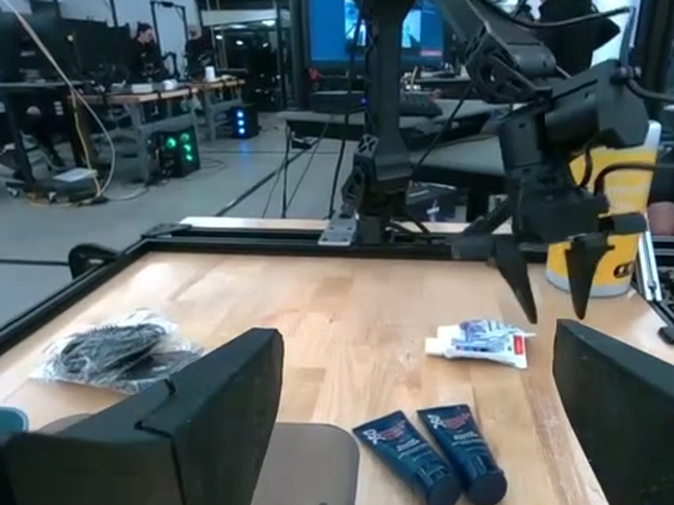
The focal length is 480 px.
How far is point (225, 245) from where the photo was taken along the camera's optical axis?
763 millimetres

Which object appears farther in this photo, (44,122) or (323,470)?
(44,122)

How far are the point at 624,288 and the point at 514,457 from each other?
1.103 ft

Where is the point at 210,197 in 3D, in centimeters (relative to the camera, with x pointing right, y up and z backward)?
(-104.5, 46.0, -405.6)

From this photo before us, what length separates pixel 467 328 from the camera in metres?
0.489

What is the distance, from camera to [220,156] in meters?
5.446

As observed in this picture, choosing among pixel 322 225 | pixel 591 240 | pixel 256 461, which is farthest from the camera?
pixel 322 225

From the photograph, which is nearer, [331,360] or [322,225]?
[331,360]

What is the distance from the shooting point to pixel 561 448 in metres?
0.355

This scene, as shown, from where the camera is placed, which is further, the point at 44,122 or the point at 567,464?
the point at 44,122

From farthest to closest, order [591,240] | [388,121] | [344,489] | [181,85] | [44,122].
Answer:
1. [181,85]
2. [44,122]
3. [388,121]
4. [591,240]
5. [344,489]

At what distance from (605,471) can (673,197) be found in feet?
4.487

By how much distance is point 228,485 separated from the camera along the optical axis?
0.254 ft

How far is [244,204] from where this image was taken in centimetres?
378.6

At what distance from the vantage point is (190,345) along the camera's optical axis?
1.658 ft

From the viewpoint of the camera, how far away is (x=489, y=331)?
48.0 cm

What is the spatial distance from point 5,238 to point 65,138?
135.1cm

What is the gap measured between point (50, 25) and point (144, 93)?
87.0 cm

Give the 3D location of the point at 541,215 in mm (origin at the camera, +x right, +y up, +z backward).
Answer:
(180, 33, -406)

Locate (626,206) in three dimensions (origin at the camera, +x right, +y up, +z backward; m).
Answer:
(0.337, 0.054, -0.528)

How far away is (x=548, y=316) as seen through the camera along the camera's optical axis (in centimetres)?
53.8

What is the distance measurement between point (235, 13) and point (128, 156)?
211.1 centimetres
